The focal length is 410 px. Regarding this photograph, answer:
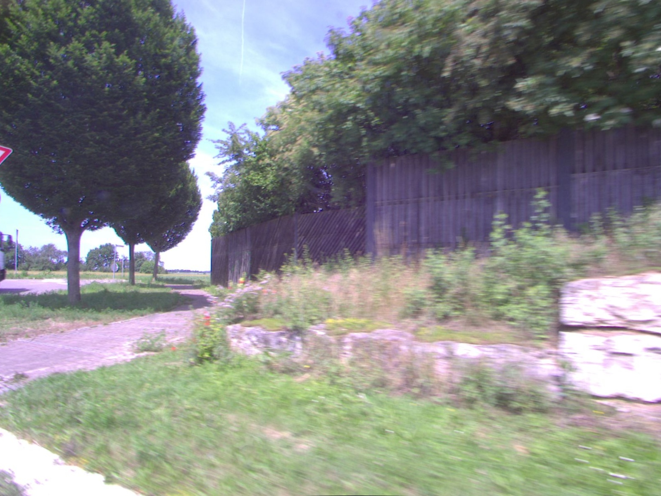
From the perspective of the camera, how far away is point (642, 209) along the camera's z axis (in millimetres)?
3966

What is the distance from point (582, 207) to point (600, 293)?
2.25 meters

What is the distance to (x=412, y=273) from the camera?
5.74 m

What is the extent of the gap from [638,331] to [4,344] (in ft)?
31.3

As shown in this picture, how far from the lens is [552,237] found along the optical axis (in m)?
5.04

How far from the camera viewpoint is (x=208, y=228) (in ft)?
121

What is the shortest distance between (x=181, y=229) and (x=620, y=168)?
2675cm

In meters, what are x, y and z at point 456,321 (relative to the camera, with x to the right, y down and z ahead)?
(1.43, 0.80, 4.52)

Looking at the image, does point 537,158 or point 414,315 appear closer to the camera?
point 414,315

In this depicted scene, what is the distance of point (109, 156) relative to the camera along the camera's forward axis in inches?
404

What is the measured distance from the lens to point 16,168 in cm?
1021

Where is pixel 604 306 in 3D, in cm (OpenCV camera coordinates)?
(235, 48, 333)

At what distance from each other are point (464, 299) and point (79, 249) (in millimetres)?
11336

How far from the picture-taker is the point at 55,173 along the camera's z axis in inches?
396

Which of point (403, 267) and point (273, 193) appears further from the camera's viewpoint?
point (273, 193)

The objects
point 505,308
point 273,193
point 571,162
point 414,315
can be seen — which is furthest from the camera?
point 273,193

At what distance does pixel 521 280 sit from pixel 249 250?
1524cm

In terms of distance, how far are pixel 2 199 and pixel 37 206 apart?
2.12 metres

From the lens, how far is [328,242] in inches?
497

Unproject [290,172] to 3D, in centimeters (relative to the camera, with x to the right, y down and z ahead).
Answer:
(-117, -214, 1219)

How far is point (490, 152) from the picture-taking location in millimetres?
5631

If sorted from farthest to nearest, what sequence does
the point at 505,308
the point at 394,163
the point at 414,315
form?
the point at 394,163 → the point at 414,315 → the point at 505,308

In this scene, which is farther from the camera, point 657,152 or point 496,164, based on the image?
point 496,164
